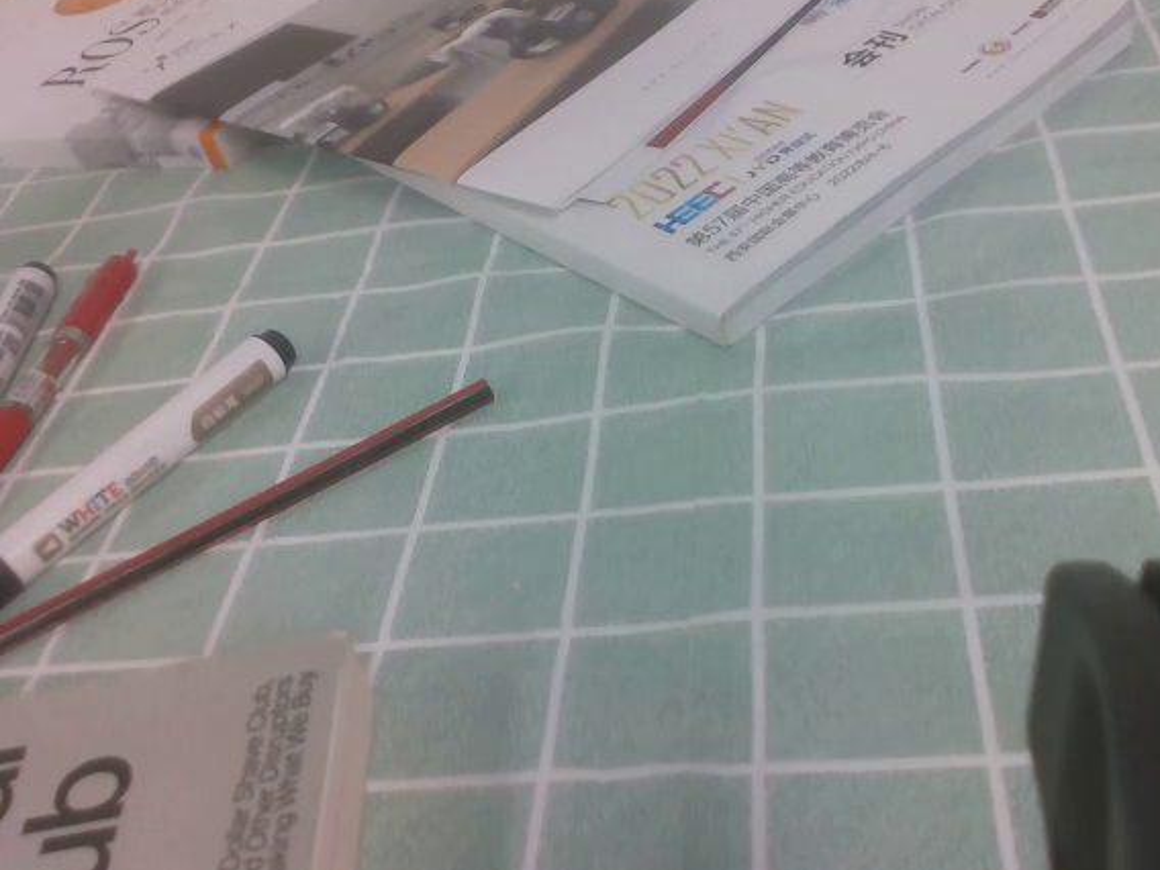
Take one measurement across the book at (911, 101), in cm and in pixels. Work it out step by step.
Physical span ≈ 23.4 cm
Endpoints: (548, 256), (1131, 9)
Span in pixels = √((1131 - 548)² + (256 - 9)²) = 633 px
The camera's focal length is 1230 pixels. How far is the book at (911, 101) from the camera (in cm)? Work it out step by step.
Depth = focal length · physical span / span in pixels = 1230 · 23.4 / 633 = 45.5 cm
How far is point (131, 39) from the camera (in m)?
0.633
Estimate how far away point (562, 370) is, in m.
0.381
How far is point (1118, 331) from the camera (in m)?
0.344
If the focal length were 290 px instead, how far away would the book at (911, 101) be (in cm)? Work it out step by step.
Depth = focal length · physical span / span in pixels = 290 · 23.4 / 633 = 10.7 cm
